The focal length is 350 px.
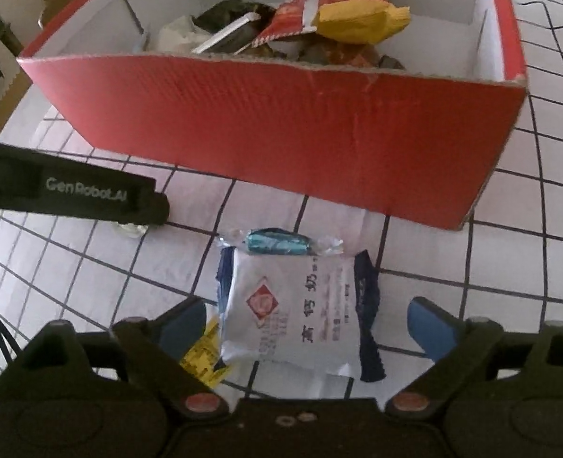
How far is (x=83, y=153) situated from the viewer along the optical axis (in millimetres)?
255

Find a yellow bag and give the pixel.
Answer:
(363, 19)

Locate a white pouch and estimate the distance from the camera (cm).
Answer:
(292, 313), 14.8 cm

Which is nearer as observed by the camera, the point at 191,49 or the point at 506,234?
the point at 506,234

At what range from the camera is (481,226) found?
166mm

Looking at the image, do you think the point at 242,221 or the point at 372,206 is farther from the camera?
the point at 242,221

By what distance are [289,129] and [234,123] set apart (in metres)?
0.026

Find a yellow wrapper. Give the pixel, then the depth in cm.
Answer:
[203, 358], 16.0 cm

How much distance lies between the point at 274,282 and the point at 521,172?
0.514ft

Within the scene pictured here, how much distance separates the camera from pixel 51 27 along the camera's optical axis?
6.88 inches

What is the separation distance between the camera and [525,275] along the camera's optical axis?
0.150 metres

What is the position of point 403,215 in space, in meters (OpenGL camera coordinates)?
(0.062, 0.007, -0.172)

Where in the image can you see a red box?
[297, 134]

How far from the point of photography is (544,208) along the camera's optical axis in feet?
0.527

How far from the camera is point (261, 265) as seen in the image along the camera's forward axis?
16.3cm

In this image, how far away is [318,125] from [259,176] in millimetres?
73

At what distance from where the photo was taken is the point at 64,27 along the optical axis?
18.3 centimetres

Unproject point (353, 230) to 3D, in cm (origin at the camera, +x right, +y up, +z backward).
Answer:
(3.7, -0.1, -18.1)

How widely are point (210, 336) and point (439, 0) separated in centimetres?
29.4

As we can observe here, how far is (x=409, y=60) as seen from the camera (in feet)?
0.735

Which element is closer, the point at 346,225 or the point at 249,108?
the point at 249,108

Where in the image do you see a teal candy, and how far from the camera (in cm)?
(276, 242), 17.6 cm
